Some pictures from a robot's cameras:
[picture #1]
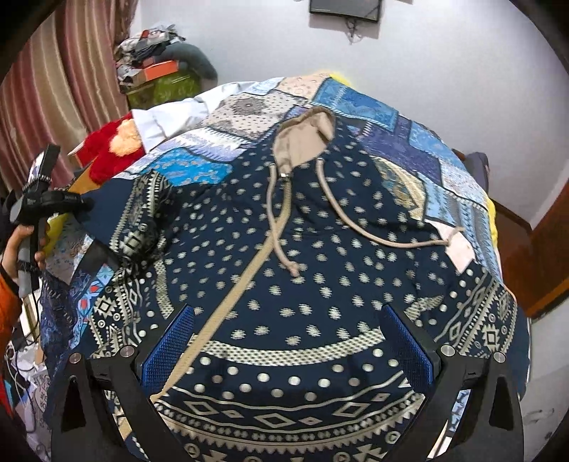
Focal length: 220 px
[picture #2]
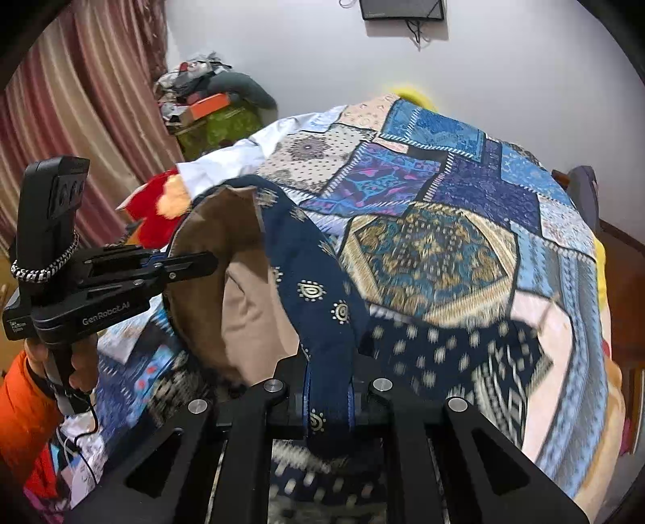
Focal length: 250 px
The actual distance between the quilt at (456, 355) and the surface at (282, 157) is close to 57 cm.
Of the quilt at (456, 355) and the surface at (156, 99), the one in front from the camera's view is the quilt at (456, 355).
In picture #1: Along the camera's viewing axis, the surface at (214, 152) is 42 cm out.
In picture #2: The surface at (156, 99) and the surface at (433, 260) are 198 cm apart.
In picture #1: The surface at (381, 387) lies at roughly 14 cm from the camera.
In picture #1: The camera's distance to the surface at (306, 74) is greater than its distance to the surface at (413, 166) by 76 cm.
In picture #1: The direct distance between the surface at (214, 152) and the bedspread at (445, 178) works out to 50 cm.
